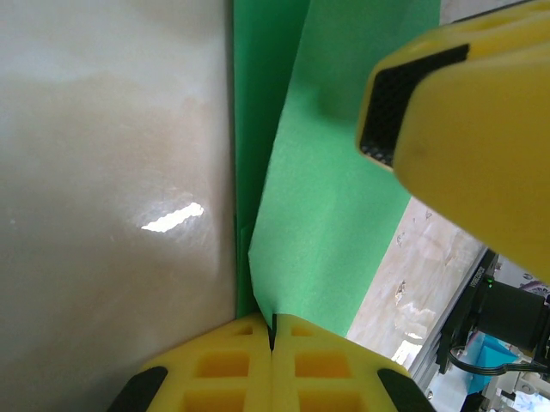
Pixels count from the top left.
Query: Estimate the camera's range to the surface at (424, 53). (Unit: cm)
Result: Roughly 5.4 centimeters.
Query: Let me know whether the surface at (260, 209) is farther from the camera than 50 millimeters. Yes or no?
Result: Yes.
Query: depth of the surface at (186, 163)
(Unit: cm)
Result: Maybe 6.4 centimeters.
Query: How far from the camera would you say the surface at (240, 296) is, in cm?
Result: Maybe 8.4 centimeters.
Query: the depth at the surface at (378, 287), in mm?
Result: Around 160 millimeters.
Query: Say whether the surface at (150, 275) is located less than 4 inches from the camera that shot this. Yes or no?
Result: Yes.
